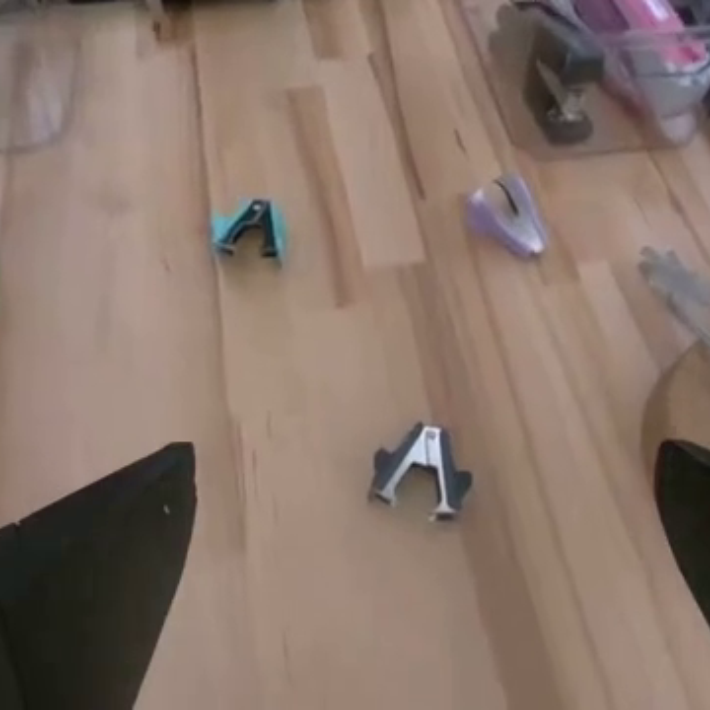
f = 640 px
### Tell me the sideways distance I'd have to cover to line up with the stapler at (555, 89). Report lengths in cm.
I'd say 12.0 centimeters right.

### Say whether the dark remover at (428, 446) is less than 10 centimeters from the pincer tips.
No

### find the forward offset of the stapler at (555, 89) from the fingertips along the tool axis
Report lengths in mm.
Around 399 millimeters to go.

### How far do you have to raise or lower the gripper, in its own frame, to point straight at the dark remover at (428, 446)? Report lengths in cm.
Move the gripper 11.0 centimeters down.

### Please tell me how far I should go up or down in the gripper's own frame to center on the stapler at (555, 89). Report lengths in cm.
Move 7.6 centimeters up.

